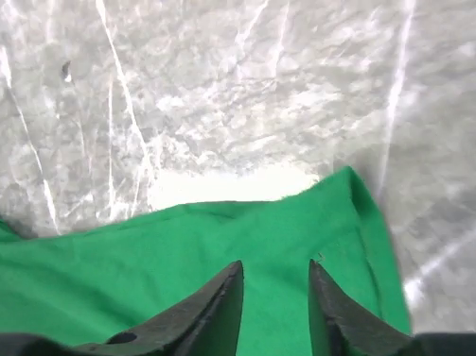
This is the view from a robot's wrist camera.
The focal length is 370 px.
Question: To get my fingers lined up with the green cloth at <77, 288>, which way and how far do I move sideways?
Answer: 160 millimetres to the left

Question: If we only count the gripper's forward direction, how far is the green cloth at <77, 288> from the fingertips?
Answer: roughly 64 millimetres

